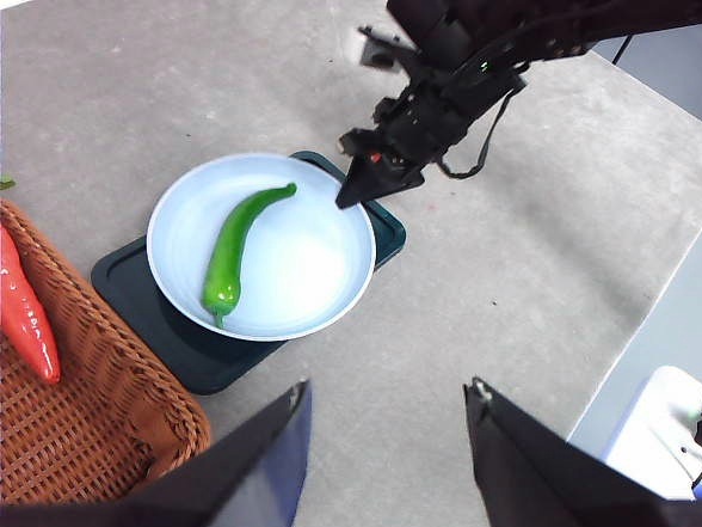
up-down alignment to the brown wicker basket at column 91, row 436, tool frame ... 17.0 cm down.
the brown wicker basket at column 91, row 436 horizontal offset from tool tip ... 21.9 cm to the left.
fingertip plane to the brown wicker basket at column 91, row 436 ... 22.1 cm.
